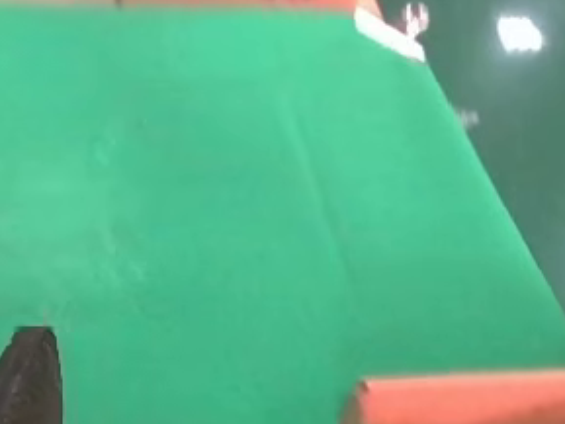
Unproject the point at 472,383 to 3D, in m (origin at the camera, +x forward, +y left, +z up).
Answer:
(0.488, -0.110, -0.100)

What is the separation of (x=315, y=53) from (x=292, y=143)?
0.445 feet

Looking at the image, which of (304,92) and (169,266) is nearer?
(169,266)

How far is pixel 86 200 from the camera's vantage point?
0.594m

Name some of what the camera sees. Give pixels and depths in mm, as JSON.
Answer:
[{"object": "box", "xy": [485, 421], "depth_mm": 510}]

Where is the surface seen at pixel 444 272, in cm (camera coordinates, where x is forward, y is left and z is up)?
(61.7, -11.7, -4.5)

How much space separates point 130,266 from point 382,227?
0.631ft

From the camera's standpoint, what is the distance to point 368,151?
0.701m

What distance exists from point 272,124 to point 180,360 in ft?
0.833

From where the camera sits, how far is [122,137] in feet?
2.134

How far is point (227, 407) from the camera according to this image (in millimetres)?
495

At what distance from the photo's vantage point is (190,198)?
61.8 centimetres

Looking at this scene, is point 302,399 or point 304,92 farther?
point 304,92

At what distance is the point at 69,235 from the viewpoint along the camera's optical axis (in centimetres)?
56.7

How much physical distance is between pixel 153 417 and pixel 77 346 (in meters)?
0.066

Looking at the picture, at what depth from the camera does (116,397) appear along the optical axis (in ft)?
1.586

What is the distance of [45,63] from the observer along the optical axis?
2.285 ft
